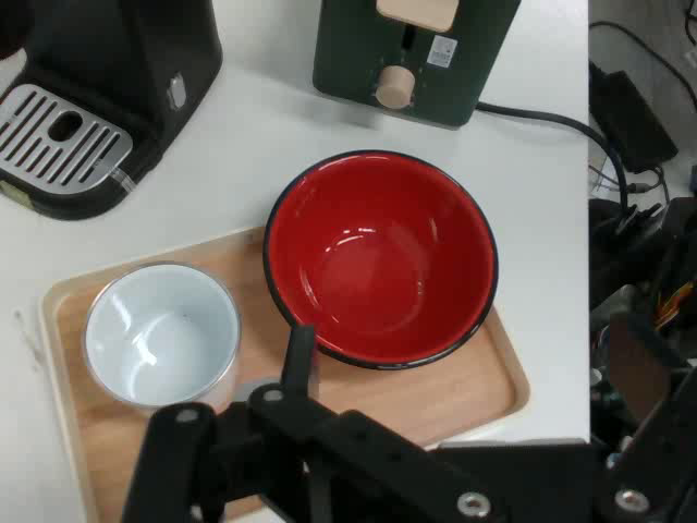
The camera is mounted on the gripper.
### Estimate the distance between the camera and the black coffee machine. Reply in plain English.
About 476 mm.

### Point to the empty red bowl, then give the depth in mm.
(x=379, y=259), 491 mm

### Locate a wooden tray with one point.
(x=478, y=381)

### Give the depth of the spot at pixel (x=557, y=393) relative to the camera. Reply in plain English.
It's 477 mm away.

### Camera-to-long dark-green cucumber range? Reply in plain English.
This photo doesn't show any long dark-green cucumber.

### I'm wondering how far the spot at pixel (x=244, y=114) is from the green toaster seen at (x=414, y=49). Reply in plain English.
Around 152 mm.

